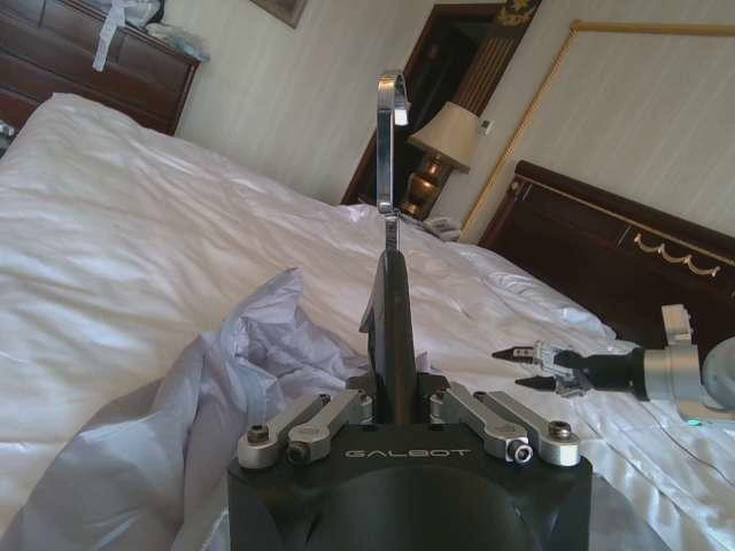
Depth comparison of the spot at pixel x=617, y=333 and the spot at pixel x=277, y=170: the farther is the spot at pixel x=277, y=170.
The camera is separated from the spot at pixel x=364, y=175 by 13.4 feet.
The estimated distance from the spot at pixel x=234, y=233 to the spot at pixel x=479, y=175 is 7.4 feet.
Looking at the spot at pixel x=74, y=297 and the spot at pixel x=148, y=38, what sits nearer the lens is the spot at pixel x=74, y=297.
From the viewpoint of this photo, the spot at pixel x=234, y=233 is 3.1 feet away.
